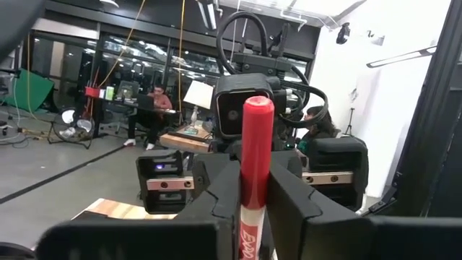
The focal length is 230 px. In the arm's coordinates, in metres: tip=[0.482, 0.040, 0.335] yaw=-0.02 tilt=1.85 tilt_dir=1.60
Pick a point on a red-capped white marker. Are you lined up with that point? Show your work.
Red-capped white marker: at (258, 137)
Where the gripper would land if lowered vertically: (242, 241)
Offset right in the image ≈ -0.004 m
Offset up in the image ≈ -0.026 m (as if seen from straight overhead; perspective puts the point's pixel above the landing spot)
Image right, in the arm's axes = (cos(yaw), sin(yaw)) = (cos(-0.02), sin(-0.02)) = (1.000, -0.020)
Image up, in the arm's axes = (-sin(yaw), cos(yaw)) = (0.020, 1.000)
Move = offset right × image right + offset up × image up = -0.004 × (1.000, -0.020) + (-0.026) × (0.020, 1.000) = (-0.005, -0.026) m
Goal = tip + move = (0.482, 0.040) + (-0.005, -0.026) = (0.477, 0.014) m
Distance to move = √((-0.005)² + (-0.026)²) = 0.026 m
Lined up (within 0.02 m)? 0.026 ≥ 0.02, so no
